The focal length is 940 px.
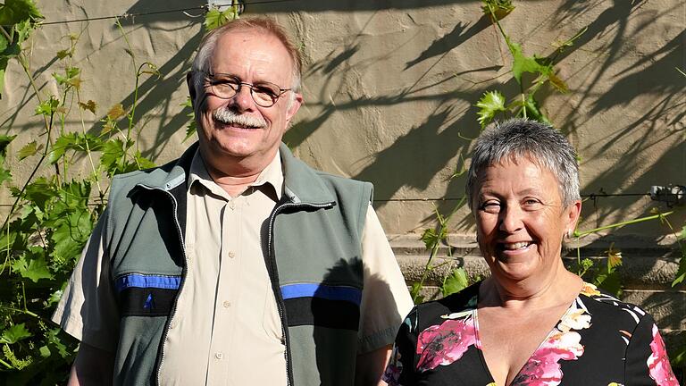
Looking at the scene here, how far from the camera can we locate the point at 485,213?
7.41ft

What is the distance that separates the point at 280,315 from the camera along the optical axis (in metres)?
2.60

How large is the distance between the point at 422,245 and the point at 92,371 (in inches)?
73.2

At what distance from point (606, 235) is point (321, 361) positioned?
176cm

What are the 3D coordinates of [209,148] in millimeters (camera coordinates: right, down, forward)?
(-387, -128, 2711)

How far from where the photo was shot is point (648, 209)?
12.7ft

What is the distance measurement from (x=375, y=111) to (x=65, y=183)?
4.92ft

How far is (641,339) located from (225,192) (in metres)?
1.24

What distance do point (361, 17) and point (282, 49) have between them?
5.22 ft

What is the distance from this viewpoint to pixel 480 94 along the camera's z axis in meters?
4.09

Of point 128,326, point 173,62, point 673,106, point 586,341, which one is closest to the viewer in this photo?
point 586,341

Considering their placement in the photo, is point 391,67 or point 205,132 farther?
point 391,67

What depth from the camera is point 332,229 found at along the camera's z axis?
2.75 m

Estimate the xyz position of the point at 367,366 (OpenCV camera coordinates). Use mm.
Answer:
(74, 525, 2828)

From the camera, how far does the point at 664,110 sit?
3811 millimetres

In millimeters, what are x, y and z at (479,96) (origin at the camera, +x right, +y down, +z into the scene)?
(596, -420, 4098)

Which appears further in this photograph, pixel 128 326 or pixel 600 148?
pixel 600 148

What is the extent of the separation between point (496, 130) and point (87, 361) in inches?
53.7

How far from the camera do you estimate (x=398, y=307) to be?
9.20ft

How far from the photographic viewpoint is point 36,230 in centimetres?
450

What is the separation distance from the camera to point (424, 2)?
4172 mm

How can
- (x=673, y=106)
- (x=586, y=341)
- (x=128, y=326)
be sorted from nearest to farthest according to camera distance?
(x=586, y=341)
(x=128, y=326)
(x=673, y=106)
